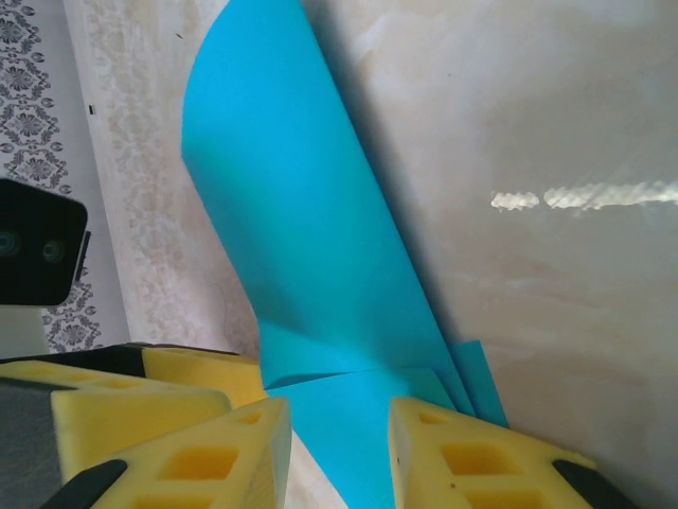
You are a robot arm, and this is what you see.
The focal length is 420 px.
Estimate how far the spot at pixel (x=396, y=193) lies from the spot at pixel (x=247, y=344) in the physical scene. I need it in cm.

12.2cm

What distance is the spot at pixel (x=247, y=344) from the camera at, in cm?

18.8cm

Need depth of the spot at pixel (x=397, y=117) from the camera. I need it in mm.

88mm

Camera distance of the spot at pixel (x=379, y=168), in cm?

9.6cm

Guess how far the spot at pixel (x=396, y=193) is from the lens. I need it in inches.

3.6in

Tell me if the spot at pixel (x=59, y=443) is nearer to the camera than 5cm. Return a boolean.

False

